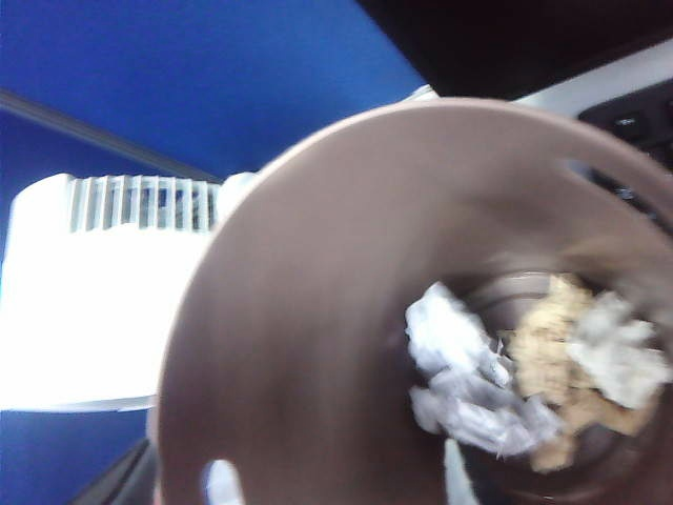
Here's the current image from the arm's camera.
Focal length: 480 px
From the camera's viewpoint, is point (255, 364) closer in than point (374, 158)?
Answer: No
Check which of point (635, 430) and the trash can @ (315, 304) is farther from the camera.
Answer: point (635, 430)
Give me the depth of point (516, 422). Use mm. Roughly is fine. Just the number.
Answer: 336
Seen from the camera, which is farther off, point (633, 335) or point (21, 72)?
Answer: point (21, 72)
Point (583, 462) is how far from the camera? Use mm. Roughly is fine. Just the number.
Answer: 332
